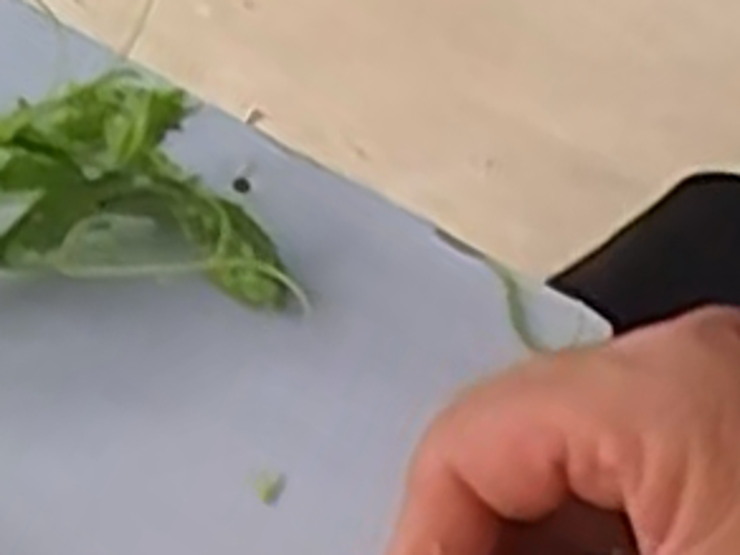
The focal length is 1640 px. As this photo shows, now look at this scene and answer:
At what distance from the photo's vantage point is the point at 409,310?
454 millimetres

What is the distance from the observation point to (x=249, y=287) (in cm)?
45.0

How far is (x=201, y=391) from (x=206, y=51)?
0.80 meters

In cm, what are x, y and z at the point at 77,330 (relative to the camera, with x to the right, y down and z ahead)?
(-8.0, 1.5, 44.2)

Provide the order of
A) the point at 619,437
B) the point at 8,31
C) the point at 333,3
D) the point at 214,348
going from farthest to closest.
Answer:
the point at 333,3 > the point at 8,31 > the point at 214,348 > the point at 619,437

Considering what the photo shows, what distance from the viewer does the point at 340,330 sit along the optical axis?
449 mm

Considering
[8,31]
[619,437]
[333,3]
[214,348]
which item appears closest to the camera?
[619,437]

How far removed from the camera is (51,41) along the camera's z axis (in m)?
0.53

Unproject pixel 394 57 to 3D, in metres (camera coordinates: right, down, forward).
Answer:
(0.017, -0.162, 1.209)

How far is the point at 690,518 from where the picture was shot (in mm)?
269

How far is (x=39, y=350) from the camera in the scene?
1.431 feet

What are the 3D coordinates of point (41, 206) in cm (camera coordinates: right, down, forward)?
(-9.2, -2.0, 45.6)

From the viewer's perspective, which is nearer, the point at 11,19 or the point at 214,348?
the point at 214,348

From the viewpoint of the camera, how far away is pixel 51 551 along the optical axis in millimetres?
401

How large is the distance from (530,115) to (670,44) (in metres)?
0.16

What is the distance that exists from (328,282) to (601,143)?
0.74 metres

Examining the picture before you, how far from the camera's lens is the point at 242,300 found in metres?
0.45

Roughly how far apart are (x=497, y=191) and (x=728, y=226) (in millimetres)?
588

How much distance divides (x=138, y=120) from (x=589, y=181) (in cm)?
73.1

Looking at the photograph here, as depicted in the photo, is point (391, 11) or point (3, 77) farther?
point (391, 11)

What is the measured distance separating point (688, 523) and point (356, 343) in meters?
0.19

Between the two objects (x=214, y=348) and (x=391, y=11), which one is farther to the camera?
(x=391, y=11)

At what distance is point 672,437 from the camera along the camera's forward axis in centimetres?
26.7
